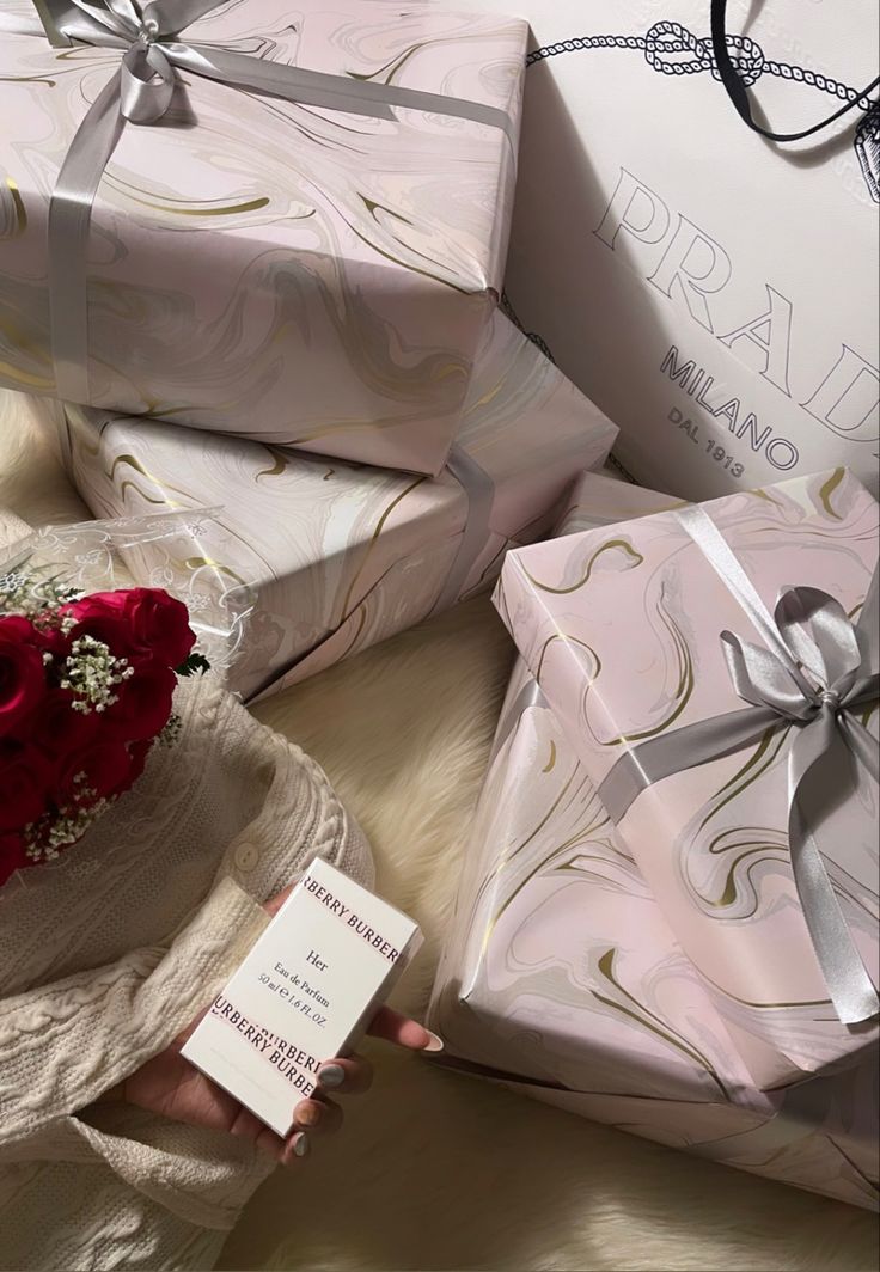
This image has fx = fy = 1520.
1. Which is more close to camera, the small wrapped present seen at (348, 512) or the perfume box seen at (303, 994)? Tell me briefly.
Should be the perfume box.
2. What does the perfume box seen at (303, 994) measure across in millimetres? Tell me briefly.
Looks like 63mm.
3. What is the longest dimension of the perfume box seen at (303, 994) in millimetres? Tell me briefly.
Around 115mm, longest side.
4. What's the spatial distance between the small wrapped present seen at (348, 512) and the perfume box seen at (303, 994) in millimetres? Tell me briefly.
Looks like 275mm.
